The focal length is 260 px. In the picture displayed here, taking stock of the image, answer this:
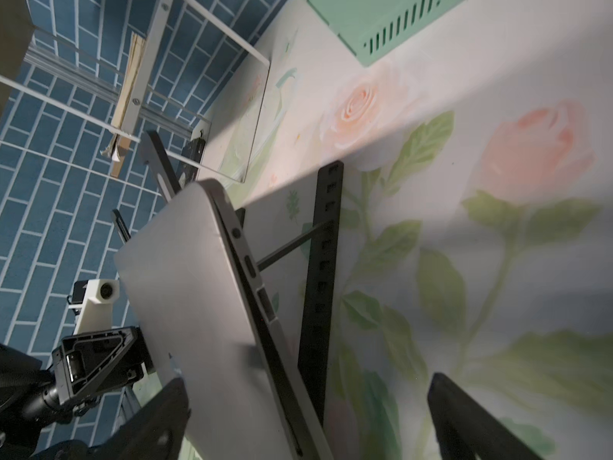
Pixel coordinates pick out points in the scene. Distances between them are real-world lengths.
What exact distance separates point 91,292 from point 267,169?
252 millimetres

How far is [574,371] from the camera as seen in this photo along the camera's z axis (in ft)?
0.344

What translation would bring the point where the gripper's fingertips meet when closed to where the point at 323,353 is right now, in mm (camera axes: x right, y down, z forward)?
(15, 35, 101)

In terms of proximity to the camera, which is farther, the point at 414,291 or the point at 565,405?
the point at 414,291

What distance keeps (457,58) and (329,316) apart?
0.194 metres

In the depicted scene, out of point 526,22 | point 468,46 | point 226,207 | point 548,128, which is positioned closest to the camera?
point 226,207

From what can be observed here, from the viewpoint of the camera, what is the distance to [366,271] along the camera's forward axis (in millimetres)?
192

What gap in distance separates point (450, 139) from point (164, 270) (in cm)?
18.8

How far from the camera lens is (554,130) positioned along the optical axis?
131 mm

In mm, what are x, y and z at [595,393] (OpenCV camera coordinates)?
(110, 58, 100)

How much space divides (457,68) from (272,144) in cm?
24.2

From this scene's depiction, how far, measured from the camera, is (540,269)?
4.77 inches

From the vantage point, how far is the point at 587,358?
4.07 inches

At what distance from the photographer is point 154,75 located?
65.7 cm

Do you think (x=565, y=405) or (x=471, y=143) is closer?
(x=565, y=405)

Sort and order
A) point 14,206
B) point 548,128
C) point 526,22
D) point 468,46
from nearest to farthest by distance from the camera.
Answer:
point 548,128
point 526,22
point 468,46
point 14,206

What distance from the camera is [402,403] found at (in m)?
0.149

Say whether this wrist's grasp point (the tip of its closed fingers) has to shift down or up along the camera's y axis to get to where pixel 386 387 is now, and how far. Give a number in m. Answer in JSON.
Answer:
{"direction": "down", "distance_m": 0.038}

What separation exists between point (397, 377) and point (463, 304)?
2.22 inches

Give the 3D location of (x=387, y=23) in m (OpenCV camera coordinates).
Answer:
(0.064, -0.152, 0.210)

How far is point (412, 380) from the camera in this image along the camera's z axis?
0.488 ft

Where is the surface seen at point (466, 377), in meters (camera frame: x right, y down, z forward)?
(0.080, 0.069, 0.131)

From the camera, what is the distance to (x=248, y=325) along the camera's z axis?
9.3 centimetres

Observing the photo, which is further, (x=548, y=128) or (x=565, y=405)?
(x=548, y=128)

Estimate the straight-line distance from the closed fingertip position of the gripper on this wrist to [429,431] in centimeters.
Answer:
9.1

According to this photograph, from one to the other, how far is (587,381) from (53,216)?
2.910 feet

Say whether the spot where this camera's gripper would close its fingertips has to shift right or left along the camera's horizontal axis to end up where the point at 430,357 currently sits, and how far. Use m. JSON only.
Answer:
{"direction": "right", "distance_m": 0.071}
